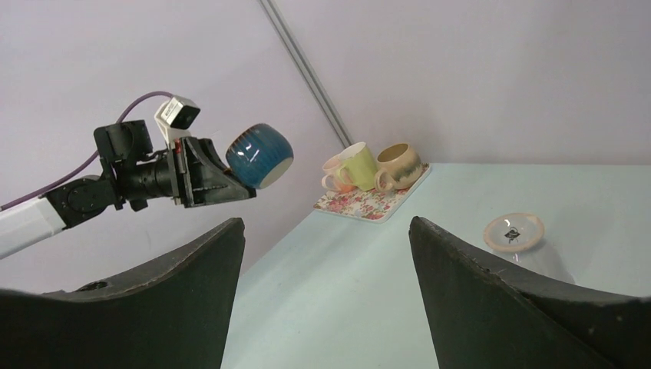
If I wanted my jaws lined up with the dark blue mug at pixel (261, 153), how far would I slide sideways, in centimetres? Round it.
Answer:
left by 9
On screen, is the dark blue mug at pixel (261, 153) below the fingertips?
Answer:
no
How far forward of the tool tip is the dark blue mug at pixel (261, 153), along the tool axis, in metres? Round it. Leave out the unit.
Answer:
0.22
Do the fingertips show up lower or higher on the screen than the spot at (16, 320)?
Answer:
higher
